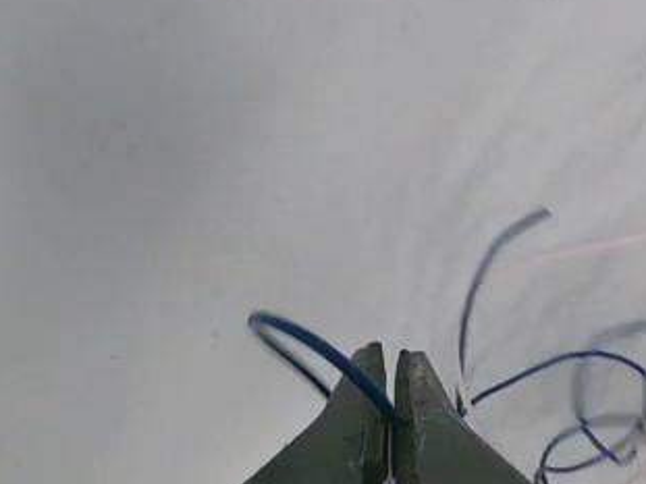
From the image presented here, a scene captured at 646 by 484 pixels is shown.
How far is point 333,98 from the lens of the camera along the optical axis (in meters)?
0.233

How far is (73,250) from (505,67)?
138 mm

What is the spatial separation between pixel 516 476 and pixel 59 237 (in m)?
0.163

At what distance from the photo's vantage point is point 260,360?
233mm

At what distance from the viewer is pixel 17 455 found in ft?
0.719

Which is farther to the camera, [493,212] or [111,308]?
[493,212]

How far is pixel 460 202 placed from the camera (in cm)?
24.5

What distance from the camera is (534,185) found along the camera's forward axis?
0.250 m

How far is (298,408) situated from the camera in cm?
23.7

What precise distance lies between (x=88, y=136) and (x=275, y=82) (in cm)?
5.3

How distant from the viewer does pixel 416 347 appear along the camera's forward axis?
245 millimetres

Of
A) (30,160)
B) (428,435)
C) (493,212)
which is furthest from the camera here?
(493,212)

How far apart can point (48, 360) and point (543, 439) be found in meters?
0.156

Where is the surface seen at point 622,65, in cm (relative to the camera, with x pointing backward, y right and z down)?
(-25.5, 9.8, -5.8)

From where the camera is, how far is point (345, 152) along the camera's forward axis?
235 mm

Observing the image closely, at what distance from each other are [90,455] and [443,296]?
0.112 metres

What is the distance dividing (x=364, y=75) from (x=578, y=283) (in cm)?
9.8

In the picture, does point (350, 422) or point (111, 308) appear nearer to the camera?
point (350, 422)

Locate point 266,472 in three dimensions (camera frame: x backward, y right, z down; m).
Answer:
(-0.088, -0.006, 0.025)

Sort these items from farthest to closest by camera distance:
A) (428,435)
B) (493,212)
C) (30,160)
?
1. (493,212)
2. (30,160)
3. (428,435)

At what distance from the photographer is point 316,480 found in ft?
0.276

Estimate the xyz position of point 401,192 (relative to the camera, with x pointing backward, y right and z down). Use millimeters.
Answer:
(-240, 24, -15)

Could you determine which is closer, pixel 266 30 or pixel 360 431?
pixel 360 431
